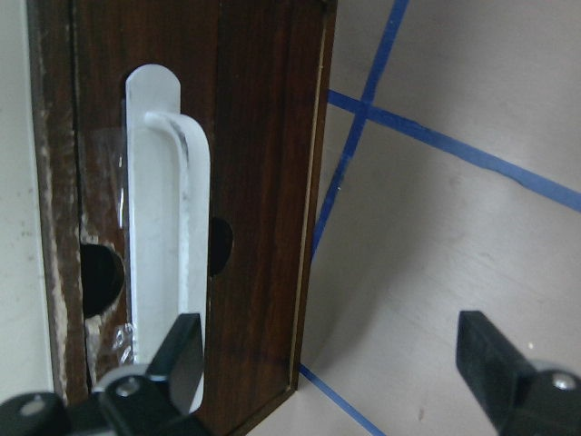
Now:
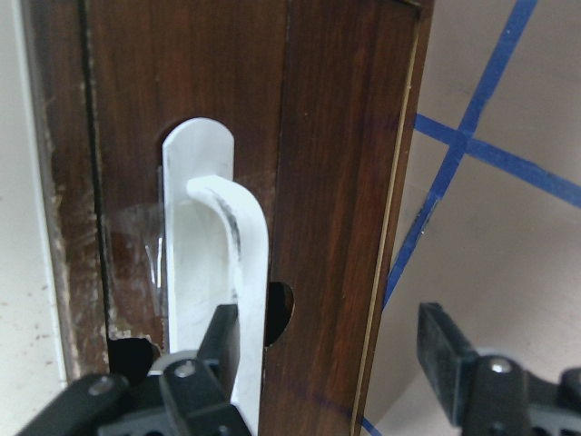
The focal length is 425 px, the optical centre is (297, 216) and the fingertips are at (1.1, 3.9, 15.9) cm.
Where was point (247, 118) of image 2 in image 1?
[190, 72]
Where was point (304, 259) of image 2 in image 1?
[240, 202]
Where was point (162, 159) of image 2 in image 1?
[125, 92]
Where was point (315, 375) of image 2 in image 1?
[254, 313]
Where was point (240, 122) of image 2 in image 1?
[185, 74]
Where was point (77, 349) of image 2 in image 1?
[56, 244]
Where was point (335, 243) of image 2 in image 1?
[266, 193]
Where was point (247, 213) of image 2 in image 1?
[193, 132]
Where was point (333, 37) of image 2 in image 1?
[257, 17]
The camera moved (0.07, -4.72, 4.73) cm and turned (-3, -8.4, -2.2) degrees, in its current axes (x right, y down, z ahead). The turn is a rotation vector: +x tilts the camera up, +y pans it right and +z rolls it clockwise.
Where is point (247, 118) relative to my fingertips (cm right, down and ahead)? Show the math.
In image 1: (190, 72)
Lens distortion: small
Corrected for the turn = (190, 72) rotated by (3, 8.4, 2.2) degrees = (259, 48)
Parallax in y = 48 - 118 = -70 px
Pixels from centre = 48 - 216 = -168 px
Depth = (focal length * move down - pixels from centre * move ahead) / parallax = (425 * (-4.72) - (-168) * 4.73) / (-70) = (-2006 - (-794.64)) / (-70) = -1211.36 / (-70) = 17.3 cm
Right of the camera = (x - centre x) * depth / focal length = (247 - 297) * 17.3 / 425 = -2.0 cm
Down from the camera = (y - centre y) * depth / focal length = (118 - 216) * 17.3 / 425 = -4.0 cm
From the fingertips = (right, down, depth) - fingertips = (-2.0, -4.0, 17.3) - (1.1, 3.9, 15.9) = (-3.1, -7.9, 1.4) cm
Would closing now pinch that exact spot? no
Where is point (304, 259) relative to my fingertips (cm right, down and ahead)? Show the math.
In image 1: (240, 202)
Lens distortion: small
Corrected for the turn = (240, 202) rotated by (3, 8.4, 2.2) degrees = (304, 179)
Parallax in y = 179 - 259 = -80 px
Pixels from centre = 179 - 216 = -37 px
Depth = (focal length * move down - pixels from centre * move ahead) / parallax = (425 * (-4.72) - (-37) * 4.73) / (-80) = (-2006 - (-175.01)) / (-80) = -1830.99 / (-80) = 22.9 cm
Right of the camera = (x - centre x) * depth / focal length = (304 - 297) * 22.9 / 425 = 0.4 cm
Down from the camera = (y - centre y) * depth / focal length = (259 - 216) * 22.9 / 425 = 2.3 cm
From the fingertips = (right, down, depth) - fingertips = (0.4, 2.3, 22.9) - (1.1, 3.9, 15.9) = (-0.7, -1.6, 7.0) cm
Would closing now pinch that exact spot? no
